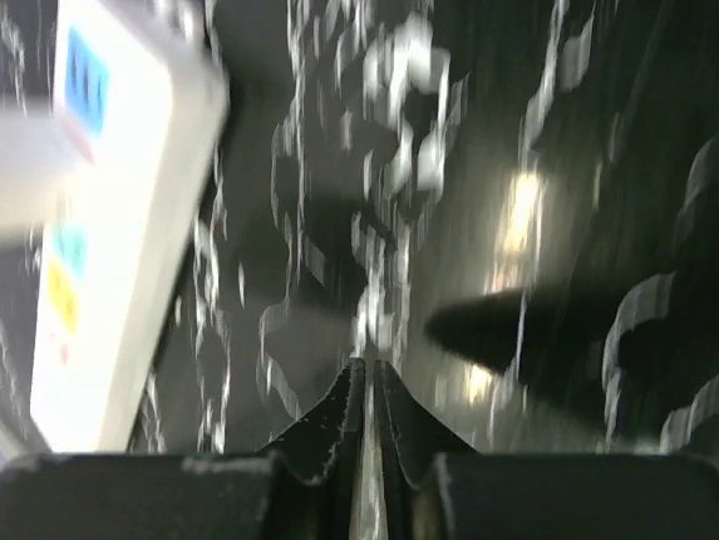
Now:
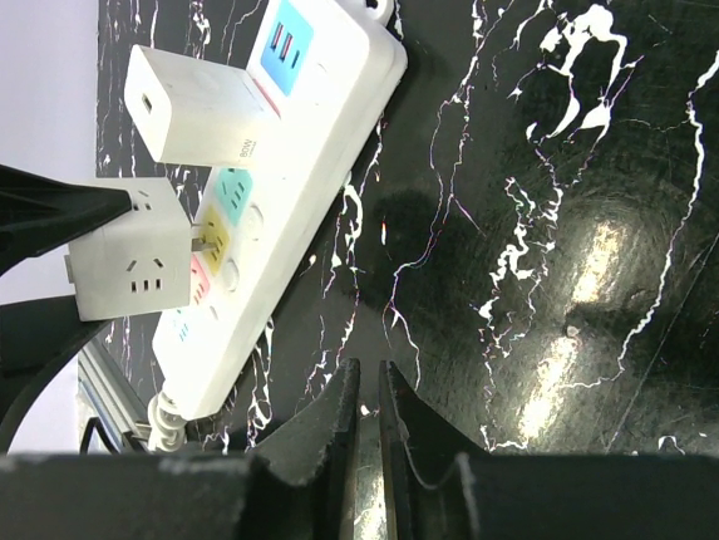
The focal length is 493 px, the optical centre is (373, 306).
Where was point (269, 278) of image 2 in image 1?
[133, 332]
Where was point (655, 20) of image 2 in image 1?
[471, 31]
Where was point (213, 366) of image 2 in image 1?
[96, 429]
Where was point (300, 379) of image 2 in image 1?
[193, 430]
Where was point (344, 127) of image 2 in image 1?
[172, 165]
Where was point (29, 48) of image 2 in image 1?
out of view
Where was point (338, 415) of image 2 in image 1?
on the gripper
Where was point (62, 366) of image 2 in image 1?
out of view
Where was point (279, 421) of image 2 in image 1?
on the gripper
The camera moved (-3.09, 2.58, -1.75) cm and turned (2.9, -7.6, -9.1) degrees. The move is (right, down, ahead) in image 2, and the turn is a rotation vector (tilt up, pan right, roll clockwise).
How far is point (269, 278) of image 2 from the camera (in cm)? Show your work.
Same point in image 1: (133, 332)
Lens distortion: small
Without the rotation = (133, 332) rotated by (-2.9, 7.6, 9.1) degrees = (206, 324)
Parallax in x = 206 − 269 = -63 px
Pixels from centre = 206 − 373 = -167 px
Depth = (focal length × move right − pixels from centre × move ahead) / parallax = (493 × (-3.09) − (-167) × (-1.75)) / (-63) = (-1523.37 − 292.25) / (-63) = -1815.62 / (-63) = 28.8 cm
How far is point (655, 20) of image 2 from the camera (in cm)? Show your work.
Same point in image 1: (471, 31)
Lens distortion: small
Without the rotation = (471, 31) rotated by (-2.9, 7.6, 9.1) degrees = (579, 76)
Parallax in x = 579 − 655 = -76 px
Pixels from centre = 579 − 373 = 206 px
Depth = (focal length × move right − pixels from centre × move ahead) / parallax = (493 × (-3.09) − 206 × (-1.75)) / (-76) = (-1523.37 − (-360.5)) / (-76) = -1162.87 / (-76) = 15.3 cm
